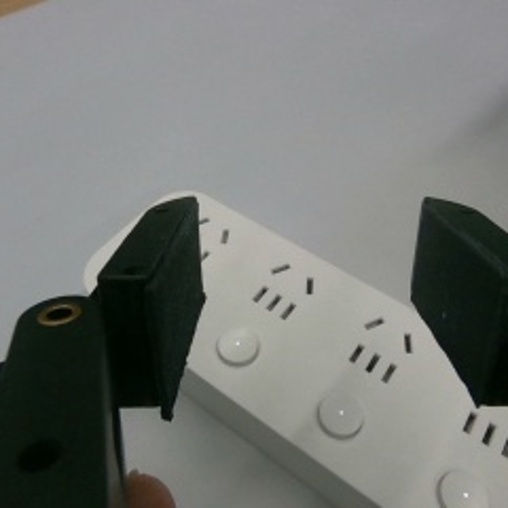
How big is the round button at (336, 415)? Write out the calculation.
Actual size ≈ 1.5 cm
Edges: (318, 415), (363, 415)
Size in the image = 363 - 318 = 45 px
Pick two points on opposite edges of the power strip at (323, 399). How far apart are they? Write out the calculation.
Actual size ≈ 7.3 cm
Edges: (280, 463), (393, 299)
Size in the image = √((393 - 280)² + (463 - 299)²) = 199 px
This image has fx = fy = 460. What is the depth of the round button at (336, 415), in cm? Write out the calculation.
Depth = focal length · actual size / size in the image = 460 · 1.5 / 45 = 15.3 cm
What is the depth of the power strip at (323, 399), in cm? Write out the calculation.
Depth = focal length · actual size / size in the image = 460 · 7.3 / 199 = 16.9 cm
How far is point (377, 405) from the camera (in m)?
0.153
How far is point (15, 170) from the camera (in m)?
0.265
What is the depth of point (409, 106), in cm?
30.5
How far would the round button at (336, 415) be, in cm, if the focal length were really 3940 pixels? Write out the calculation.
Depth = focal length · actual size / size in the image = 3940 · 1.5 / 45 = 131.3 cm
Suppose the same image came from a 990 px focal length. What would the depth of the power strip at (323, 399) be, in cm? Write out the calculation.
Depth = focal length · actual size / size in the image = 990 · 7.3 / 199 = 36.3 cm
